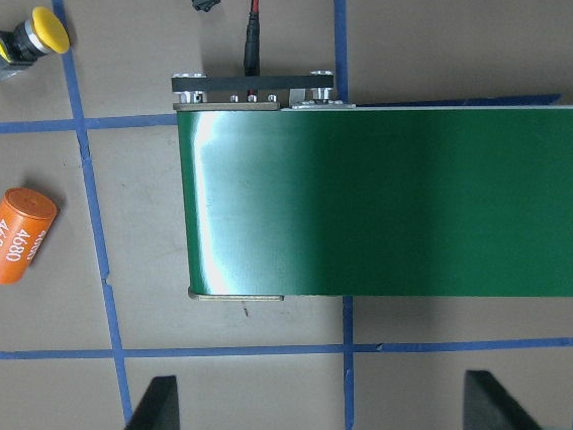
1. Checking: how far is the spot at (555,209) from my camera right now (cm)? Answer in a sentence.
The camera sees the spot at (555,209) at a depth of 36.0 centimeters.
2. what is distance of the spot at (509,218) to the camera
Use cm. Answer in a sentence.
The depth of the spot at (509,218) is 36.3 centimeters.
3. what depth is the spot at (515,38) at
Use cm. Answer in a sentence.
The spot at (515,38) is at a depth of 39.6 centimeters.
